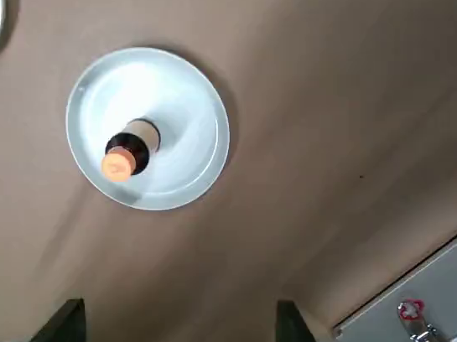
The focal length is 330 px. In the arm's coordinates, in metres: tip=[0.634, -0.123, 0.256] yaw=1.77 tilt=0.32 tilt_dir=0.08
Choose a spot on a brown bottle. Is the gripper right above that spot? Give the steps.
Brown bottle: at (126, 152)
Where the gripper would land: (204, 151)
Error right in the picture ≈ -0.066 m
Error up in the picture ≈ 0.025 m
Picture right, in the arm's axes = (cos(yaw), sin(yaw)) = (cos(1.77), sin(1.77)) = (-0.198, 0.980)
Picture up, in the arm's axes = (-sin(yaw), cos(yaw)) = (-0.980, -0.198)
Move = error right * picture right + error up * picture up = -0.066 * (-0.198, 0.980) + 0.025 * (-0.980, -0.198) = (-0.011, -0.070) m
Goal = tip + move = (0.634, -0.123) + (-0.011, -0.070) = (0.623, -0.193) m
Distance to move = sqrt((-0.011)^2 + (-0.070)^2) = 0.071 m
Lined up (within 0.02 m)? 0.071 >= 0.02, so no
